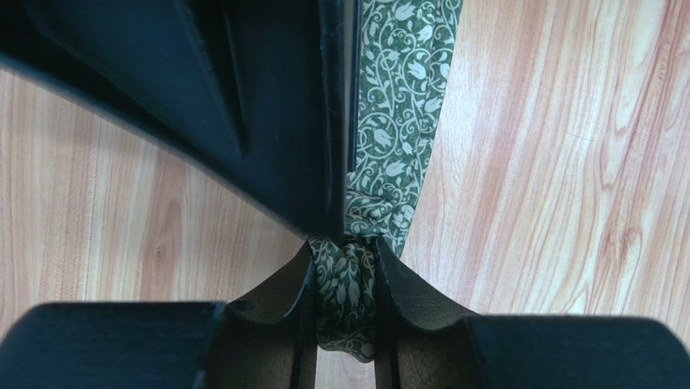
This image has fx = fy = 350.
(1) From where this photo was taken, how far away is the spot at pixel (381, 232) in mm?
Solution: 132 millimeters.
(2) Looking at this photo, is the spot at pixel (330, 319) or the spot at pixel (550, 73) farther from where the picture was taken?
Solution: The spot at pixel (550, 73).
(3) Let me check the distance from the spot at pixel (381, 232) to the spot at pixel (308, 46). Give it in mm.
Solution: 80 millimeters.
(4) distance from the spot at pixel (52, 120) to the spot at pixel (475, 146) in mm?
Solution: 182 millimeters.
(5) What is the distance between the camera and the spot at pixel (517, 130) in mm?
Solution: 152 millimeters.
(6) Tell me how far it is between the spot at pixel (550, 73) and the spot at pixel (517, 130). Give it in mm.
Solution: 28 millimeters.
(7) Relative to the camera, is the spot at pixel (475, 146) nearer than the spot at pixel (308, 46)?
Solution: No.
